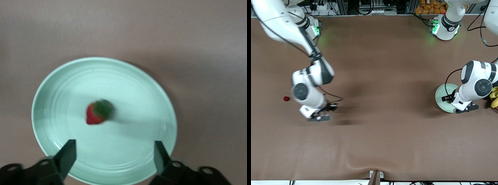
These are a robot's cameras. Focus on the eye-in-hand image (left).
<question>Teleop check: in the wrist view, should I jog up or down to line up with the plate @ (54,88), and how far (millimeters)?</question>
<answer>up: 66 mm</answer>
<question>Given the gripper's current pointing direction, how far ahead of the fingertips is the plate @ (54,88) (millimeters)?</question>
<answer>around 46 mm</answer>
<question>left or right of the gripper, the plate @ (54,88)?</question>
<answer>left</answer>
